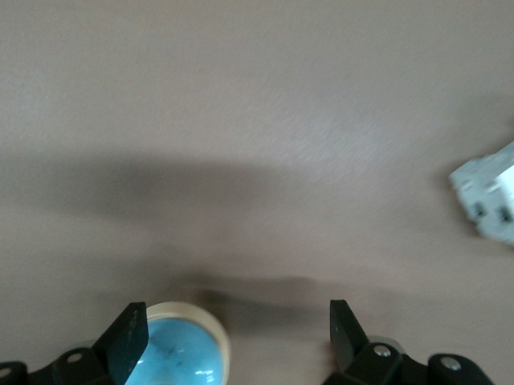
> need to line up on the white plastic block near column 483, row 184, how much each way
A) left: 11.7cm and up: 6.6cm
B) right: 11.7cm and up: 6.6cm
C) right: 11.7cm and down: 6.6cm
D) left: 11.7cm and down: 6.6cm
B
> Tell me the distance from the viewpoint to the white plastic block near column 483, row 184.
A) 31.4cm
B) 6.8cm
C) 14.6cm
C
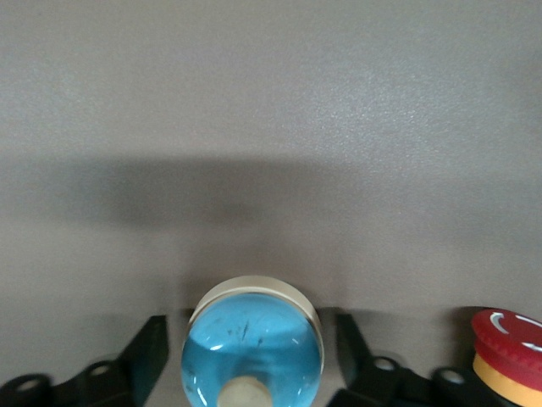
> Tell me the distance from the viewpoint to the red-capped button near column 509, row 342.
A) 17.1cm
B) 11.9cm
B
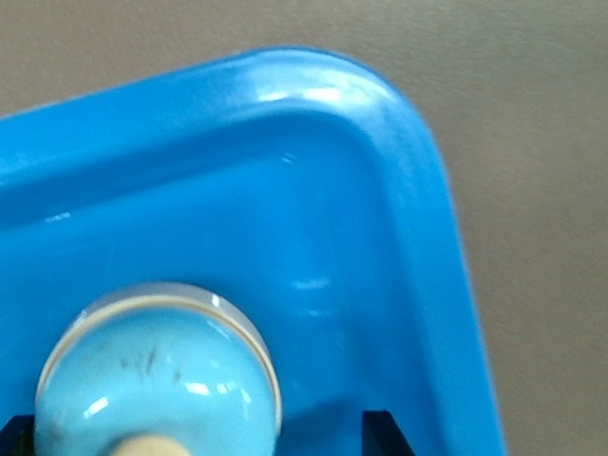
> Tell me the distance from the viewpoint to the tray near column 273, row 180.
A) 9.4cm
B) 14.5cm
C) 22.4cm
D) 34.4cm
B
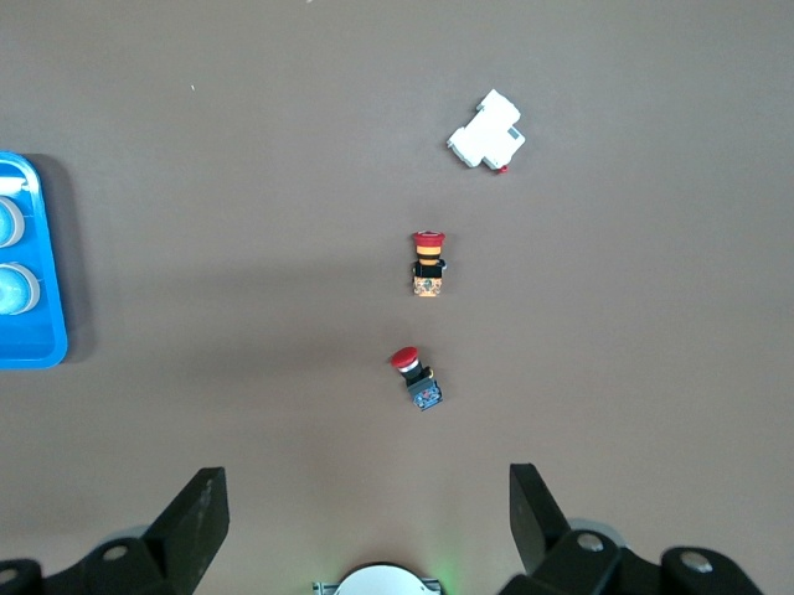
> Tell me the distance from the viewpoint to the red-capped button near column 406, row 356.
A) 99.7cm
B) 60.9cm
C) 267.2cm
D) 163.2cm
B
